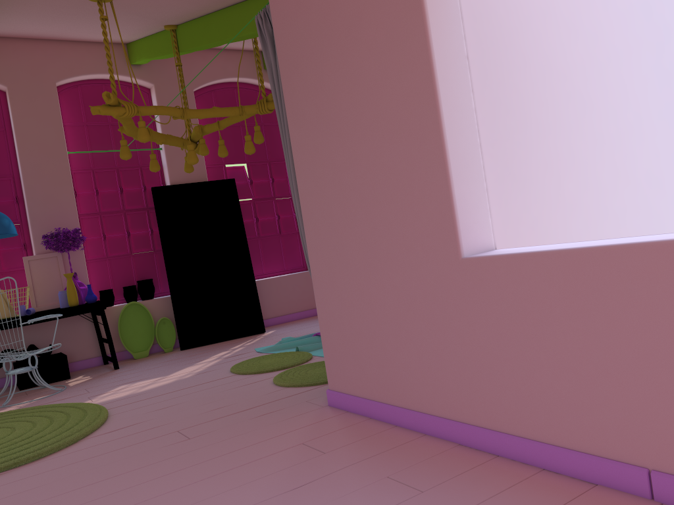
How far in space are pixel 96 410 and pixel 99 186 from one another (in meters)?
3.96

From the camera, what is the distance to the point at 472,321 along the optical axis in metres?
2.72

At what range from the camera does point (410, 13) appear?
109 inches

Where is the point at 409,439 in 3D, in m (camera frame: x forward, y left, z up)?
(3.07, -0.38, -0.95)

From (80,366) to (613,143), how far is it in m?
6.42

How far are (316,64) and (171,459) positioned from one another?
8.09 ft

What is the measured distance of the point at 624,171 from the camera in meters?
3.63

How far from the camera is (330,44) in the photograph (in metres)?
3.35

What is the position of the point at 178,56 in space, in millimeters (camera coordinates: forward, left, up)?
(6233, 1697, 2163)

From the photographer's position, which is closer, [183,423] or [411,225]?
[411,225]

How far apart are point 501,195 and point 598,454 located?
133 centimetres

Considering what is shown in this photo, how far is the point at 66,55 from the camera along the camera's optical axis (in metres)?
7.37

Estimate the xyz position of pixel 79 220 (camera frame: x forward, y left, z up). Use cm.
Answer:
(754, 332, 50)

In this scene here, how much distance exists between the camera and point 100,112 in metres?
4.59

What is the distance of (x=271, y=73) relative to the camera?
13.5 feet

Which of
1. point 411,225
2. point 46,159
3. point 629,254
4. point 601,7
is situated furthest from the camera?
point 46,159

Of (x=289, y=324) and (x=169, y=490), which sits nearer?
(x=169, y=490)

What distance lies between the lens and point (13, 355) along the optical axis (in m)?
6.27

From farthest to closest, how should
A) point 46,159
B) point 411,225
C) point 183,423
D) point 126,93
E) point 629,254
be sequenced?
1. point 126,93
2. point 46,159
3. point 183,423
4. point 411,225
5. point 629,254

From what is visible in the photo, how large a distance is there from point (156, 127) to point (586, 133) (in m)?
6.26

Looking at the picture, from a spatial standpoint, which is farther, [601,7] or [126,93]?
[126,93]

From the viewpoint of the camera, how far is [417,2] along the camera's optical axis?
2.73 metres

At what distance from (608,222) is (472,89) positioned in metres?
1.32
